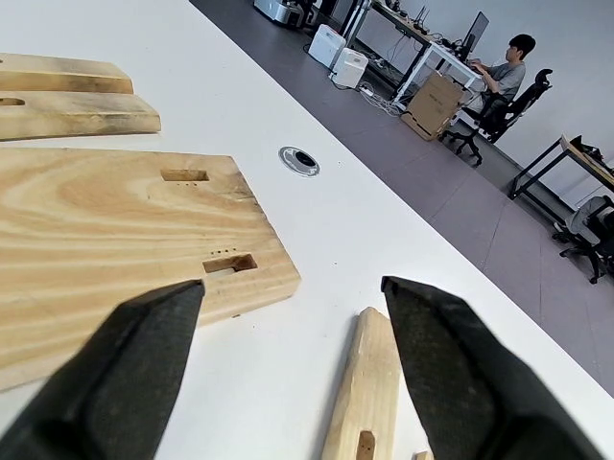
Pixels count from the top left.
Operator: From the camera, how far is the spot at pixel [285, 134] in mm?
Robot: 374 millimeters
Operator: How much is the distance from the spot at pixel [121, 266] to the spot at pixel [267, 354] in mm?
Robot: 98 millimeters
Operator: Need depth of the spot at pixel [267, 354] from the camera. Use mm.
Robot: 184 millimeters
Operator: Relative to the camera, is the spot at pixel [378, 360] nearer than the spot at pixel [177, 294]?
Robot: No
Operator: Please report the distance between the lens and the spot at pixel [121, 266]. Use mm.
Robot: 158 millimeters
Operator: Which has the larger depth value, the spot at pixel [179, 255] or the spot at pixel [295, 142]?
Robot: The spot at pixel [295, 142]
